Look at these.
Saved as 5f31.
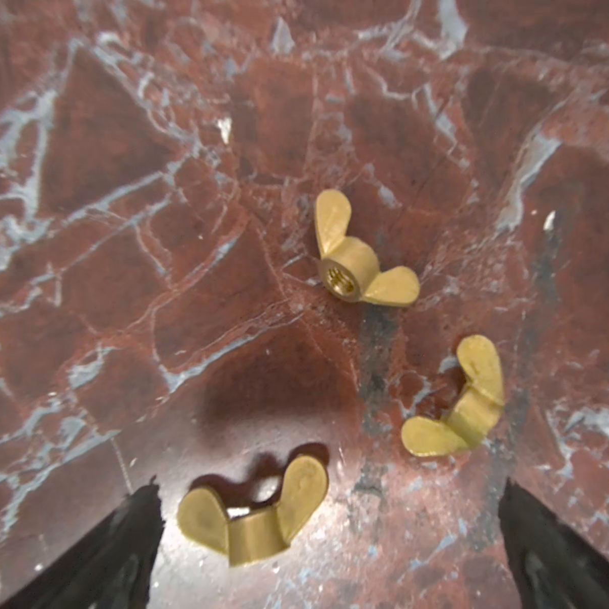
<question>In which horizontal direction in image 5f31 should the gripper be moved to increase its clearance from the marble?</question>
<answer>right</answer>
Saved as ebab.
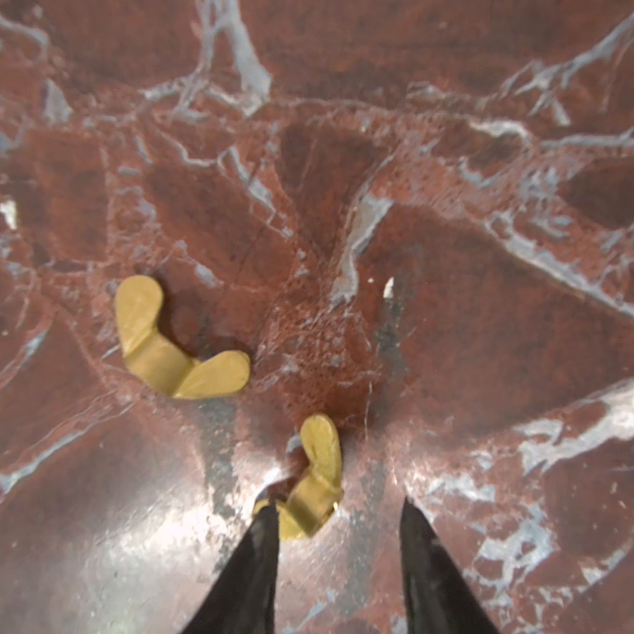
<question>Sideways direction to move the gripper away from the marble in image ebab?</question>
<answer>left</answer>
